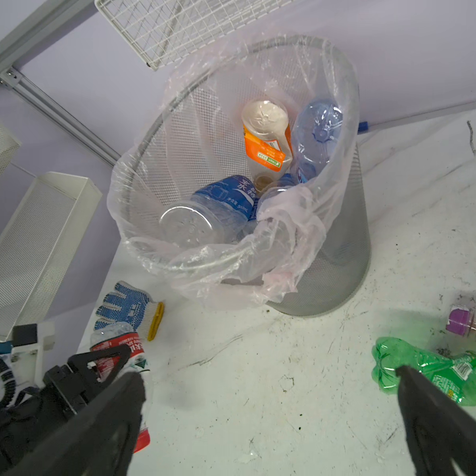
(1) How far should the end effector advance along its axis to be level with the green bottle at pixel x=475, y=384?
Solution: 12 cm.
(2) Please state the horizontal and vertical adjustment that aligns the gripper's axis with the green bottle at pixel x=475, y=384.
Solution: Slide 22 cm to the right and 17 cm down.
